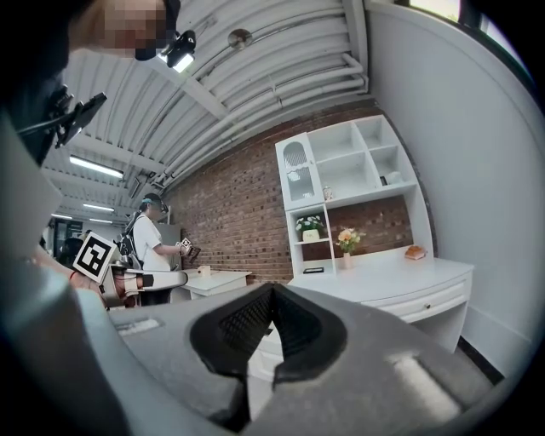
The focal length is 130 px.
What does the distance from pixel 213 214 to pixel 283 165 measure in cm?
127.6

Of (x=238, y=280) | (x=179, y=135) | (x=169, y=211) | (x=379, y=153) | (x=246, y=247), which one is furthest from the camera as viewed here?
(x=169, y=211)

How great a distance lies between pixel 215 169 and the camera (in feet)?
6.33

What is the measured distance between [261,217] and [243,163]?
82.7 centimetres

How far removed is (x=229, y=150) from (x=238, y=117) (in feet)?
1.80

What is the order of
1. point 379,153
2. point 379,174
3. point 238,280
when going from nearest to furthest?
1. point 379,153
2. point 379,174
3. point 238,280

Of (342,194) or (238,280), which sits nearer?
(342,194)

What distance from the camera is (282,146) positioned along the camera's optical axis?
106.2 cm

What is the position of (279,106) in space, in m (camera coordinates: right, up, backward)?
(0.087, 1.326, -1.221)

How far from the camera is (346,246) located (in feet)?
2.66

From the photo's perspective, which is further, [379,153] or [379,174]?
[379,174]

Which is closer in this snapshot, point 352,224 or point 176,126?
point 352,224

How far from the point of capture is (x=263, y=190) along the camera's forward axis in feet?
4.83

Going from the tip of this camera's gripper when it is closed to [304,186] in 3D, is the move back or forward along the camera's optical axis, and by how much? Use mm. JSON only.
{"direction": "forward", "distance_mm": 827}

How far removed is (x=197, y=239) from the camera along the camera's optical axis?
188.6 cm

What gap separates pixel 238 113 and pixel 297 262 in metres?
1.72

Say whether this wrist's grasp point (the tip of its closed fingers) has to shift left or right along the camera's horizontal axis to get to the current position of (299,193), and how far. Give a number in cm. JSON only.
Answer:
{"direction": "right", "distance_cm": 21.0}

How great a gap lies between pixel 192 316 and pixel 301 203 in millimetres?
930

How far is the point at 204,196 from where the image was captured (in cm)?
194.3

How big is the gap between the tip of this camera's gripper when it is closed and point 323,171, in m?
1.14

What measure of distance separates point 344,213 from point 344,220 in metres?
0.06

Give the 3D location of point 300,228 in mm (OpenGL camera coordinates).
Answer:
(209, -68, -947)

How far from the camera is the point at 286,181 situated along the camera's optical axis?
1000mm

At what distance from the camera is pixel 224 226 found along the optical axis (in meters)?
1.66

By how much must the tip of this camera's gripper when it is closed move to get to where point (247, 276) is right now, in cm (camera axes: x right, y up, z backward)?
(-28.4, -61.1, -131.0)

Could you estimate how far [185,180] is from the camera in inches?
93.28

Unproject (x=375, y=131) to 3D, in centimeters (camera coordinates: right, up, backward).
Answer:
(96.4, 82.1, -86.0)
